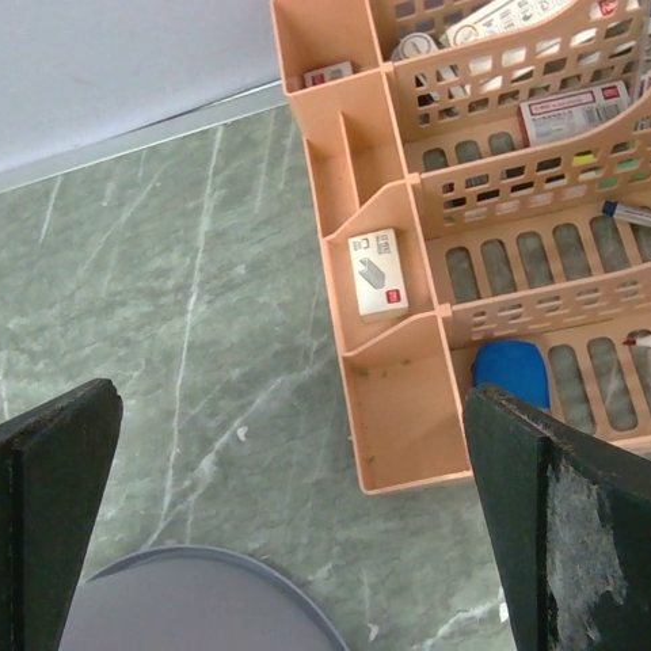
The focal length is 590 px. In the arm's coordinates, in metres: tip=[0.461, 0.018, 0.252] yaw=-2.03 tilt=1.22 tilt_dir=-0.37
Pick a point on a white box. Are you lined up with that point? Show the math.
White box: pixel (376, 265)
Going straight down, the gripper lands at: (393, 474)
Offset right in the image ≈ -0.002 m
Offset up in the image ≈ 0.125 m
Image right, in the arm's axes = (cos(yaw), sin(yaw)) = (cos(-2.03), sin(-2.03)) = (-0.443, -0.896)
Image up, in the arm's axes = (-sin(yaw), cos(yaw)) = (0.896, -0.443)
Move = offset right × image right + offset up × image up = -0.002 × (-0.443, -0.896) + 0.125 × (0.896, -0.443) = (0.113, -0.054) m
Goal = tip + move = (0.461, 0.018) + (0.113, -0.054) = (0.574, -0.036) m
Distance to move = √(0.113² + (-0.054)²) = 0.125 m
Lined up (within 0.02 m)? 0.125 ≥ 0.02, so no
